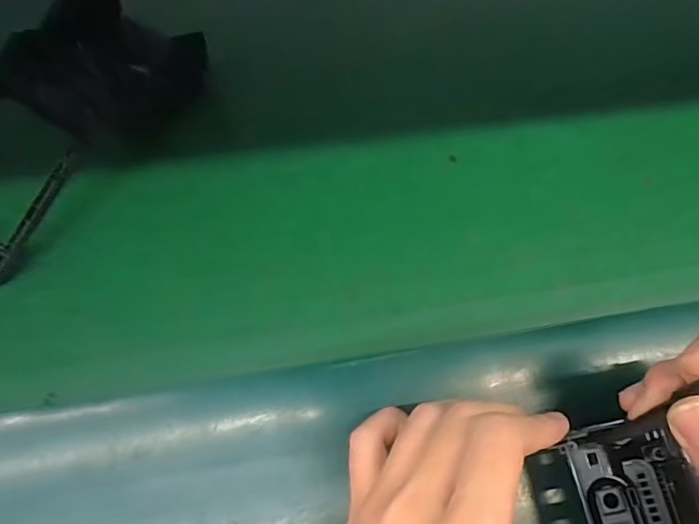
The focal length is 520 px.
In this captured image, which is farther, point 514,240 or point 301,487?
point 514,240

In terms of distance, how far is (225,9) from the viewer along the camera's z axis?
0.357 meters

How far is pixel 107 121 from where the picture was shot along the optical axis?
0.304 m

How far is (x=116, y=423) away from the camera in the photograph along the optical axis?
0.805ft

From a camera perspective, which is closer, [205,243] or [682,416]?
[682,416]

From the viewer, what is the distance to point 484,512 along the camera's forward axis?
165 mm

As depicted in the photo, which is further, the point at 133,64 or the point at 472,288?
the point at 133,64

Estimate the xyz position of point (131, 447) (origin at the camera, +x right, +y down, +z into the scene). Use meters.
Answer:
(-0.100, 0.087, 0.243)

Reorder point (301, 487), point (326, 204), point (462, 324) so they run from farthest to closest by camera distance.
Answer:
point (326, 204) → point (462, 324) → point (301, 487)

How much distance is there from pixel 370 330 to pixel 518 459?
111 mm

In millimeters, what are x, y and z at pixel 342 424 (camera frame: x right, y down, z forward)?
(-3, 79, 247)

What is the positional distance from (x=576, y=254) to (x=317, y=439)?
179 millimetres

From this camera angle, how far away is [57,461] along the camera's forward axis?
24.0cm

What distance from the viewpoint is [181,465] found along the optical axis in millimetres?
239

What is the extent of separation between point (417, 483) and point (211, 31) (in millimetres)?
300

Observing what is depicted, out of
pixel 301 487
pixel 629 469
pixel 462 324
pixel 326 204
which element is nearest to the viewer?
pixel 629 469

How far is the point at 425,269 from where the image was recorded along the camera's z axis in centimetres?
29.0

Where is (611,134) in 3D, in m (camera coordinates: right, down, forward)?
(0.167, -0.081, 0.325)

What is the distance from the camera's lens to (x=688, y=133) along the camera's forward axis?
324 mm

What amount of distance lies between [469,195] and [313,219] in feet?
0.308

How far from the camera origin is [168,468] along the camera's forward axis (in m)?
0.239

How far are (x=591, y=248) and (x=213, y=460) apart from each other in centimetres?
23.3

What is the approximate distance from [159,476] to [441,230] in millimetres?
193
